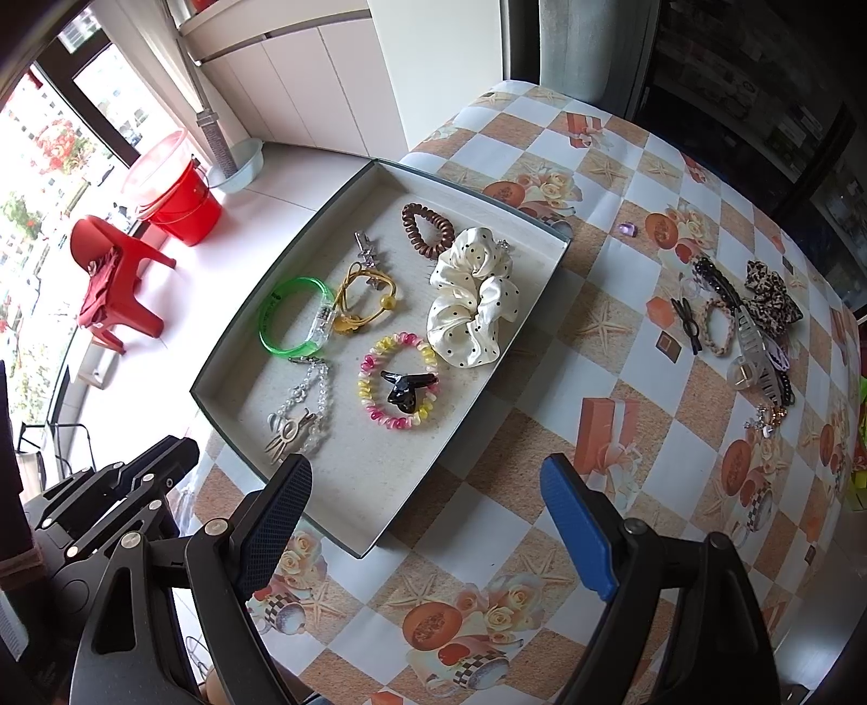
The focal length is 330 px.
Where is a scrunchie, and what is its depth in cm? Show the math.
Pixel: (465, 314)
Opposite edges: (470, 366), (478, 227)
Span in pixels = sqrt((478 - 470)**2 + (366 - 227)**2) = 139 px
Physical span ~ 10.0 cm
Distance from the camera = focal length * physical span / span in pixels = 330 * 10.0 / 139 = 23.7 cm
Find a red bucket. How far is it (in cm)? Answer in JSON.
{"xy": [188, 211], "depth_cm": 100.4}
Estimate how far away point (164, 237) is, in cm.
123.0
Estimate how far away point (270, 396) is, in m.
0.270
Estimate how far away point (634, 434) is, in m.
0.224
